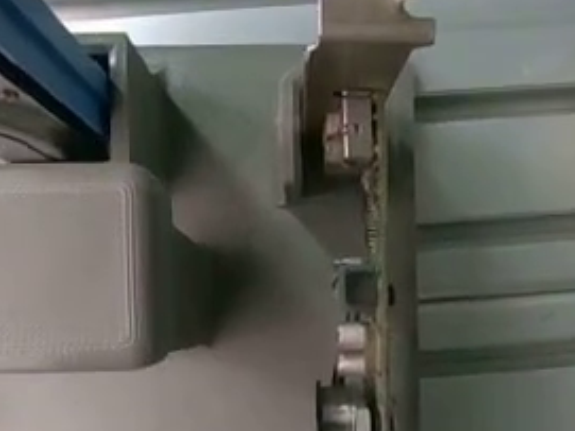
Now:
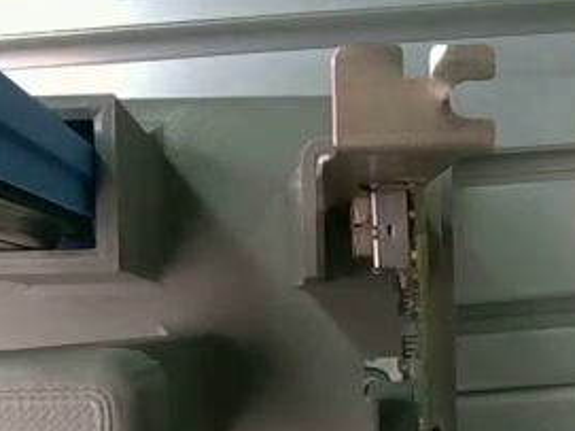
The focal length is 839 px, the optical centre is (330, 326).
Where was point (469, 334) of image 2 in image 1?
[430, 250]
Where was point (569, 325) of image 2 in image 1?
[516, 243]
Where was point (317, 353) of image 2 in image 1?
[298, 264]
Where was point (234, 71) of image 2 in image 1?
[227, 23]
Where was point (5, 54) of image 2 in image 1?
hidden
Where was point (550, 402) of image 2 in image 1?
[499, 309]
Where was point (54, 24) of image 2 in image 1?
out of view
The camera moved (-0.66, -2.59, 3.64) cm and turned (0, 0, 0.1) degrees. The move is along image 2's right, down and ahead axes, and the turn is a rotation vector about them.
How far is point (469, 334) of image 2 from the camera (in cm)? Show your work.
Match in image 1: (430, 250)
Lens distortion: small
Without the rotation = (430, 250) rotated by (0, 0, -0.1) degrees = (430, 250)
Disparity in y = 250 - 334 = -84 px
Pixels from centre = 250 - 326 = -76 px
Depth = (focal length * move down - pixels from centre * move ahead) / disparity = (839 * (-2.59) - (-76) * 3.64) / (-84) = (-2173.01 - (-276.64)) / (-84) = -1896.37 / (-84) = 22.6 cm
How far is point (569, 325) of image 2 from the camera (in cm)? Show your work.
Match in image 1: (516, 243)
Lens distortion: small
Without the rotation = (516, 243) rotated by (0, 0, -0.1) degrees = (516, 243)
Disparity in y = 243 - 325 = -82 px
Pixels from centre = 243 - 326 = -83 px
Depth = (focal length * move down - pixels from centre * move ahead) / disparity = (839 * (-2.59) - (-83) * 3.64) / (-82) = (-2173.01 - (-302.12)) / (-82) = -1870.89 / (-82) = 22.8 cm
